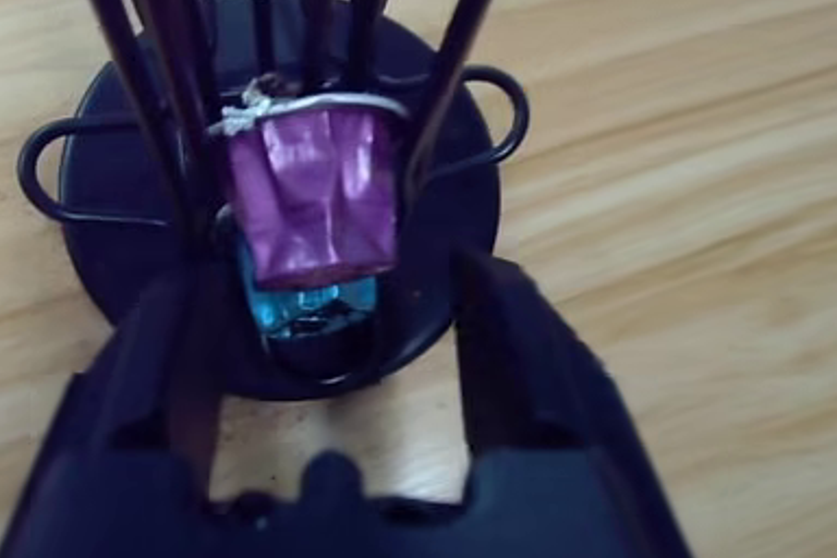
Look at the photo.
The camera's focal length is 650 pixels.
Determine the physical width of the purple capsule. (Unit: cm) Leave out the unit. 2.6
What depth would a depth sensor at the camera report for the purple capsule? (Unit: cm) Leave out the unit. 9.7
